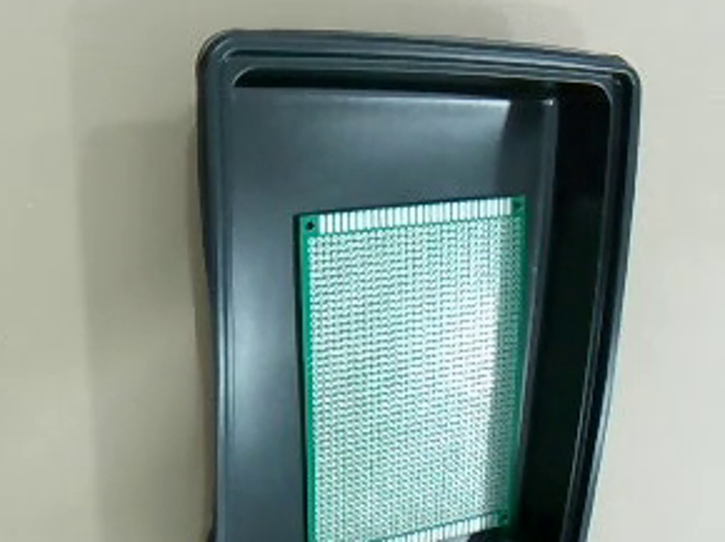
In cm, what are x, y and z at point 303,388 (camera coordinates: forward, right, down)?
(27.4, -1.8, 3.6)

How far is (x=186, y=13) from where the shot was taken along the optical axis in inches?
9.38

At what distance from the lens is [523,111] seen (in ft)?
0.954

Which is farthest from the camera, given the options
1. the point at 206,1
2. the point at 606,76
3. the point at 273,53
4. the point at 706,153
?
the point at 706,153

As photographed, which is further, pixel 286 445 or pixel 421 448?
pixel 421 448

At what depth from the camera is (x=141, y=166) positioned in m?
0.241

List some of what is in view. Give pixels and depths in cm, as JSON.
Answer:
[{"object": "green BCB", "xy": [413, 385], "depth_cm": 29.3}]

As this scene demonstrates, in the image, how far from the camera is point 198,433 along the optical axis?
0.263m

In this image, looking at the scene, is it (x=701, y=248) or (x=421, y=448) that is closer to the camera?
(x=421, y=448)

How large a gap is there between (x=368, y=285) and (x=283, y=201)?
3.9 cm

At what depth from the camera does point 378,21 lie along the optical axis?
26.4 cm

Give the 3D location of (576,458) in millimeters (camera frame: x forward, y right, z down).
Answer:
(294, 73, 61)

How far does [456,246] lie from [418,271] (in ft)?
0.051

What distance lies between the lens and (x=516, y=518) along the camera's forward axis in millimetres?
320

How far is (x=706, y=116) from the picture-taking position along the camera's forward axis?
33.3 cm

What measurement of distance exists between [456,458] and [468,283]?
6.2cm

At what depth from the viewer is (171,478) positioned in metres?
0.262

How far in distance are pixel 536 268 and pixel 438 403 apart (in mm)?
56
